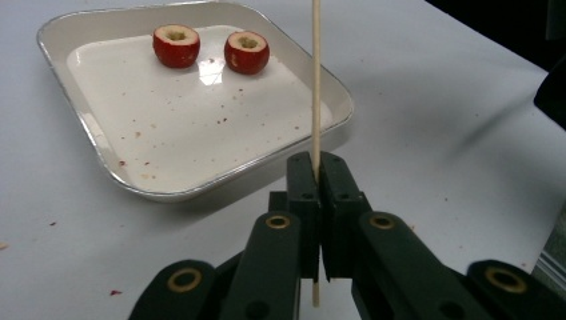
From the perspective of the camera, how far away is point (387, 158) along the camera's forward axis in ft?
0.627

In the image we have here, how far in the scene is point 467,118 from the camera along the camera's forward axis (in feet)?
0.808

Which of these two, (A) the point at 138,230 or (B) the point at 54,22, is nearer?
(A) the point at 138,230

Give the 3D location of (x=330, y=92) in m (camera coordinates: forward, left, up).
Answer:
(0.203, -0.033, 0.047)

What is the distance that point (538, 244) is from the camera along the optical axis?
0.569ft

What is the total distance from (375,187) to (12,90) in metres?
0.208

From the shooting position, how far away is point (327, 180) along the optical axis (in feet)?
0.273

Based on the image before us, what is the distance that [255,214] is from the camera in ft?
0.467

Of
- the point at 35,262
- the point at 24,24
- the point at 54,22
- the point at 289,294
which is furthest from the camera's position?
the point at 24,24

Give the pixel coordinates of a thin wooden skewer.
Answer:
[317, 86]

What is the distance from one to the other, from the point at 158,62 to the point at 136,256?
0.130 metres

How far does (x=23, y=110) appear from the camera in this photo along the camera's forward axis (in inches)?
5.81

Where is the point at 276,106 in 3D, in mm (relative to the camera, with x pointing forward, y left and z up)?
(192, 4, 36)

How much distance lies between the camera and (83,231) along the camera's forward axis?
0.390ft

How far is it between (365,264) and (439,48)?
0.339 meters

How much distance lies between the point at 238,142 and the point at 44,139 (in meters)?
0.094

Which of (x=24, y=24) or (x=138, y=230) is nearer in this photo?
(x=138, y=230)

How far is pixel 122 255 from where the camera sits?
117mm
